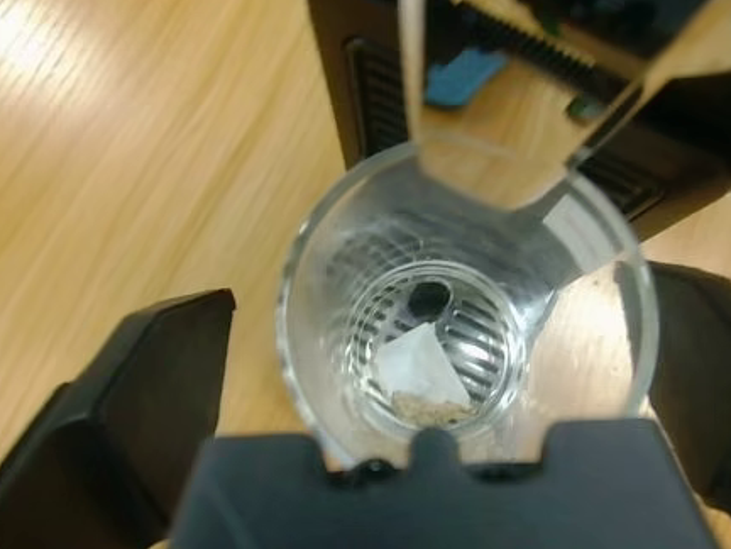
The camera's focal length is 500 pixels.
[INFO] point <112, 131> range from camera (millimetres): 224
[INFO] nearer to lens (point <349, 109> / point <183, 280>): point <349, 109>
[INFO] straight-line distance point <112, 131> to point <65, 344> (millimetres): 88
[INFO] distance from camera to point <14, 541> (millimetres): 63
[INFO] point <237, 122> range from camera (millimetres): 225
[INFO] point <713, 160> observed depth (millimetres): 84
[INFO] depth to point <65, 344> (millimetres): 201
